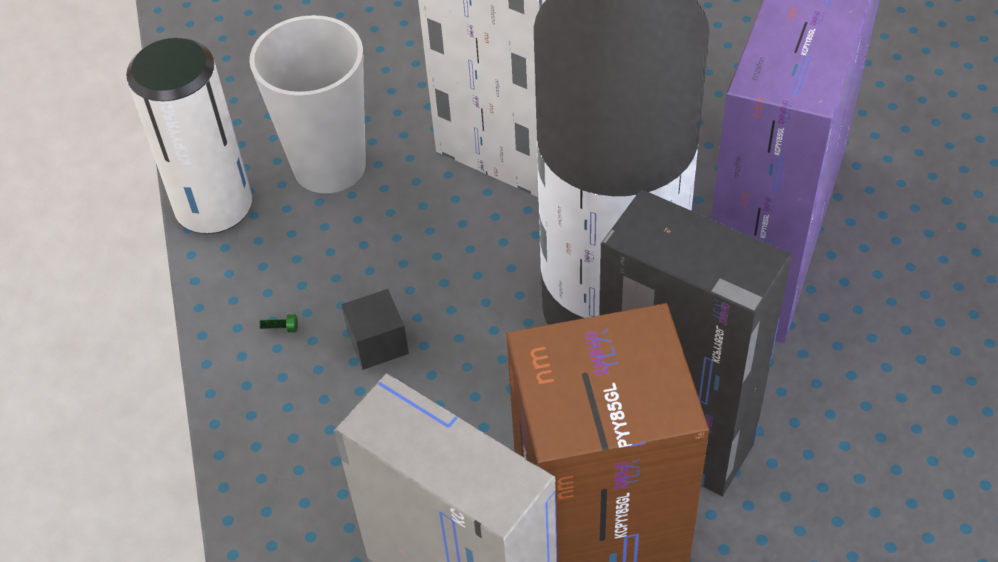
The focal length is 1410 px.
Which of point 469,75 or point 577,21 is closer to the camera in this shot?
point 577,21

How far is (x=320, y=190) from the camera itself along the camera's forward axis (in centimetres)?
95.4

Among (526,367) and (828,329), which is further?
(828,329)

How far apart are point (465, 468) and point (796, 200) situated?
0.862 feet

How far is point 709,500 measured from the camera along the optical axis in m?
0.804

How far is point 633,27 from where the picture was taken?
2.183ft

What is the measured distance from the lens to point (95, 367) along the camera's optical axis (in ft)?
5.773

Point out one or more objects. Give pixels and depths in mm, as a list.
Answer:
- box (707, 309): 680 mm
- can (190, 133): 858 mm

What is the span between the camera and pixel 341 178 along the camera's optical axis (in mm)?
946

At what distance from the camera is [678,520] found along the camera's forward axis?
68.0 cm

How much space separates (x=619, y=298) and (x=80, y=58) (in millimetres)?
1580

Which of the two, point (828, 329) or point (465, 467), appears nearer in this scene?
point (465, 467)

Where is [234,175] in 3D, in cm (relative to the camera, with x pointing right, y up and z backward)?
(-17.1, 6.8, -90.9)

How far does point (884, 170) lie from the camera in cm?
94.6

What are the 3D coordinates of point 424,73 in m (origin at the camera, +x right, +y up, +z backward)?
(-0.054, 0.150, -1.021)

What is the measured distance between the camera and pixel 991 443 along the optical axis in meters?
0.818

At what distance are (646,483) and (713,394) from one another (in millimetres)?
103

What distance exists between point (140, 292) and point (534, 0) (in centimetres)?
114.7
